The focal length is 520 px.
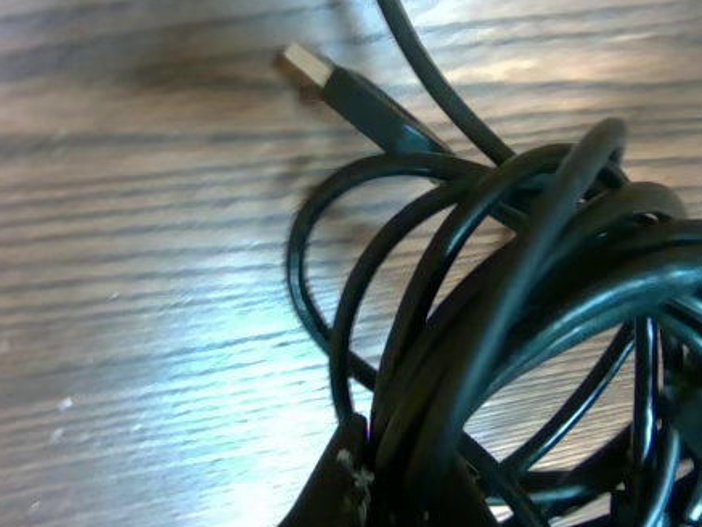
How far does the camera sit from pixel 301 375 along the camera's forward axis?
16.3 cm

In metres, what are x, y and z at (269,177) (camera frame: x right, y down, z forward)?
(-0.021, -0.022, 0.137)

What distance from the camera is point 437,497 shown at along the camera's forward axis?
0.218ft

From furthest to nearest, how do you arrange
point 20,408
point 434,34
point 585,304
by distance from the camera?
point 20,408 > point 434,34 > point 585,304

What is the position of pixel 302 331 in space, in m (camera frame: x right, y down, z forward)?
(-0.014, 0.020, 0.157)

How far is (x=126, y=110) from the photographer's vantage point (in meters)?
0.126

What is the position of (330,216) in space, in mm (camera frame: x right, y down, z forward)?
(-5, -13, 144)

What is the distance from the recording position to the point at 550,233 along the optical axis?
2.72 inches

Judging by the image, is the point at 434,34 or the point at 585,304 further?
the point at 434,34

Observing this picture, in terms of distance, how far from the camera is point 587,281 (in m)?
0.071

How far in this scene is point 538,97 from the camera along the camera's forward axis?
139 millimetres

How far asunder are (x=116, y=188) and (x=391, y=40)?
0.250ft

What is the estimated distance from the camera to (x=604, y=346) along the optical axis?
17.8cm

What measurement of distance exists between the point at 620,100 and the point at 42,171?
0.499 feet

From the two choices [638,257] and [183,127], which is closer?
[638,257]

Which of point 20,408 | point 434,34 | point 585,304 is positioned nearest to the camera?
point 585,304

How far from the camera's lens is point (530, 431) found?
188 mm

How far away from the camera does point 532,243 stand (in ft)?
0.225

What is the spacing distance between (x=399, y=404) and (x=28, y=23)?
4.36 inches

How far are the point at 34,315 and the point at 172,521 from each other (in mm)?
83

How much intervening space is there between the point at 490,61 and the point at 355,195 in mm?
50

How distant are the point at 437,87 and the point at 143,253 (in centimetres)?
8.6
